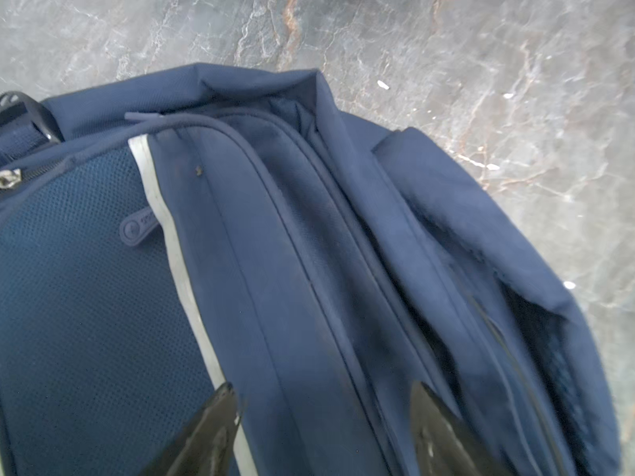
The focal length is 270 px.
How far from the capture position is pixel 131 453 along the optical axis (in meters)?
0.120

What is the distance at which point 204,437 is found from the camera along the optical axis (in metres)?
0.069

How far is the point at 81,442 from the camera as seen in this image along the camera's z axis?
0.123 meters

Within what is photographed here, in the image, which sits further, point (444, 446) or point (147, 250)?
point (147, 250)

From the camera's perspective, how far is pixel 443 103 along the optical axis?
0.178m

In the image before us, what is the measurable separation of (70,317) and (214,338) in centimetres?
7.4

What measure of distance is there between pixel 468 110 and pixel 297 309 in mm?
166

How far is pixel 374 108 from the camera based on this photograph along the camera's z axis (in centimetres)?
18.4

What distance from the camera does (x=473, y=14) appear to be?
0.187 metres

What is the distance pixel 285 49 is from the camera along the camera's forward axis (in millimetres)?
202

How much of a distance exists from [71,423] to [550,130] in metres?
0.303

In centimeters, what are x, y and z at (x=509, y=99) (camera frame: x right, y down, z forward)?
(12.7, -8.6, 17.3)

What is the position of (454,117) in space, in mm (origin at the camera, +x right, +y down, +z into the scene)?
(92, -75, 176)

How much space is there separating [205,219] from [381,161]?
0.090m

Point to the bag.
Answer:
(318, 247)

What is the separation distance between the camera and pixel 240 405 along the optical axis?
0.368 feet

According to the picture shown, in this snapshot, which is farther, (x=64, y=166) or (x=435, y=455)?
(x=64, y=166)

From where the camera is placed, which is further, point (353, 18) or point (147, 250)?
point (353, 18)
